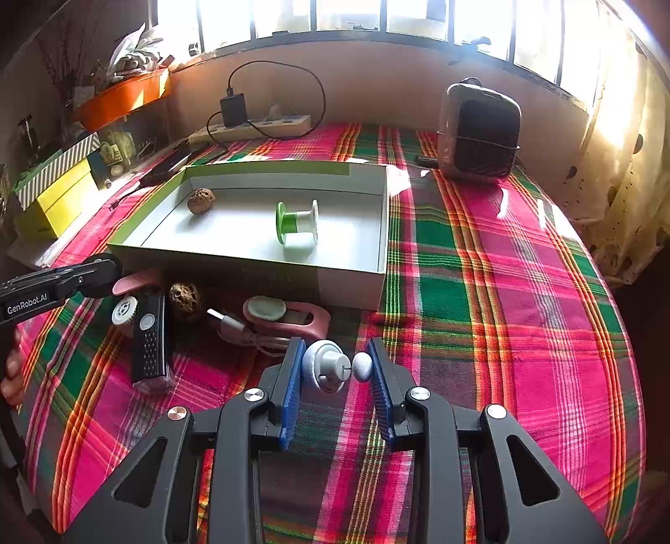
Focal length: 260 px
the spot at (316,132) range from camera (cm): 42.8
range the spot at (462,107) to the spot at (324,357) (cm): 30.4
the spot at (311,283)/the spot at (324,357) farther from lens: spot at (311,283)
